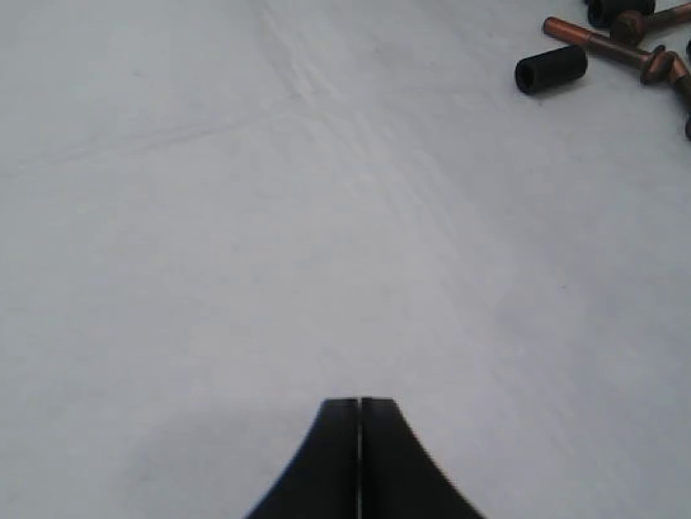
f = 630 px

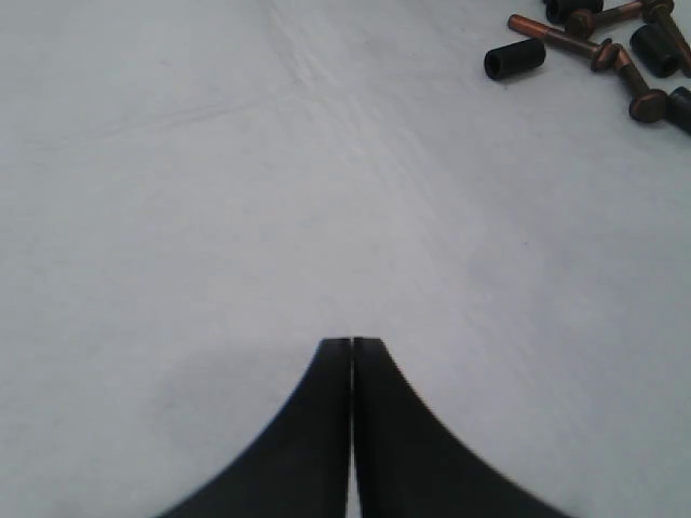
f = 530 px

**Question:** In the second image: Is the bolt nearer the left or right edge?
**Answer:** Right

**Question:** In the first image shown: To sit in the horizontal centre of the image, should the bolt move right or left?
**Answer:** Left

